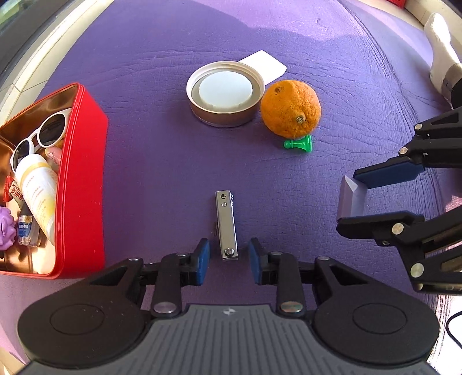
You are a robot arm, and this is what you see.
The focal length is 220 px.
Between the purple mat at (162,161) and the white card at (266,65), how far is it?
Close to 15.8 cm.
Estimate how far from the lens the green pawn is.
Roughly 18.4 cm from the viewpoint.
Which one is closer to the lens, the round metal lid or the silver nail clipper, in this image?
Going with the silver nail clipper.
